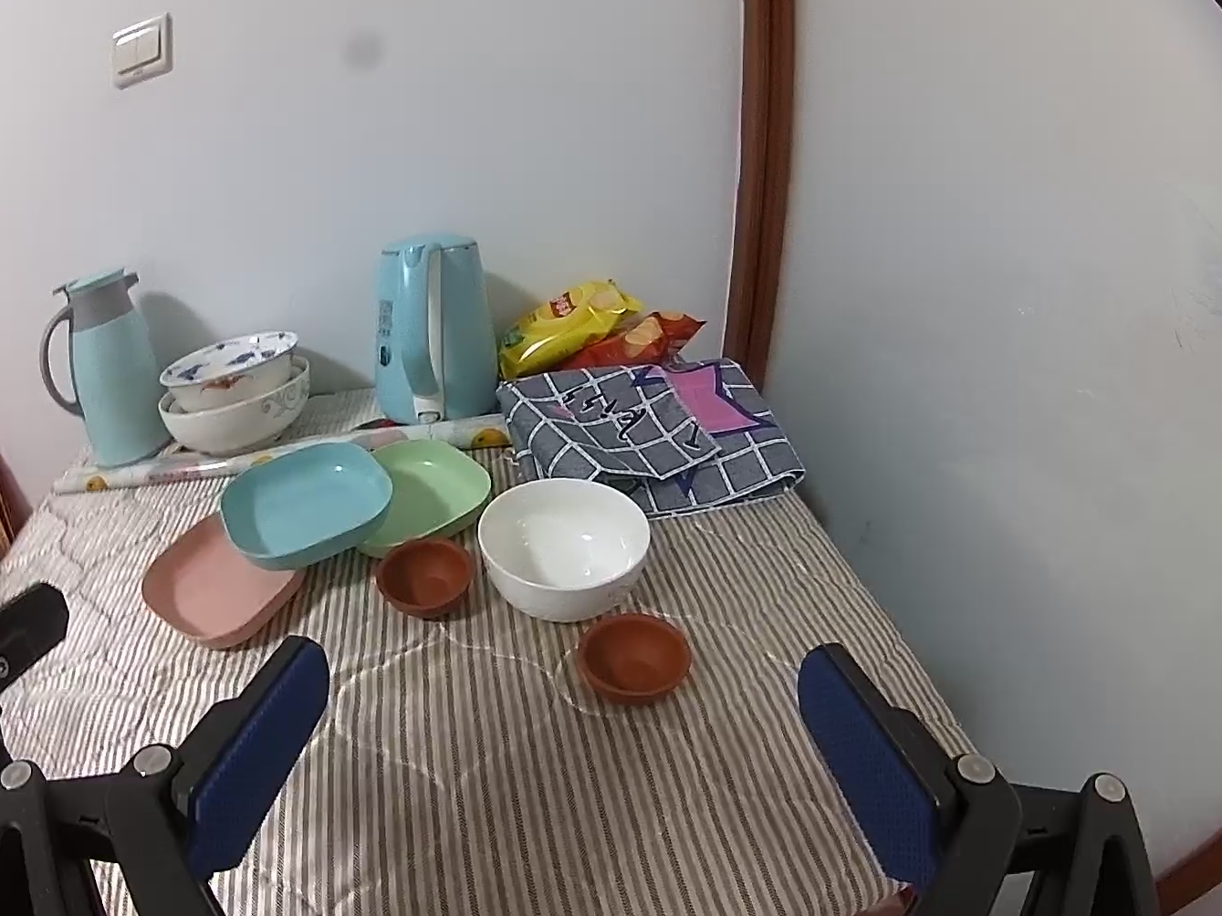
### Measuring sideways from the blue thermos jug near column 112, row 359, which edge of the frame, right or left, could a ruler reach in the shortest distance?
left

### Which way should the pink plate near column 198, row 586 slide to reach the farther side edge of the photo, right or left?
right

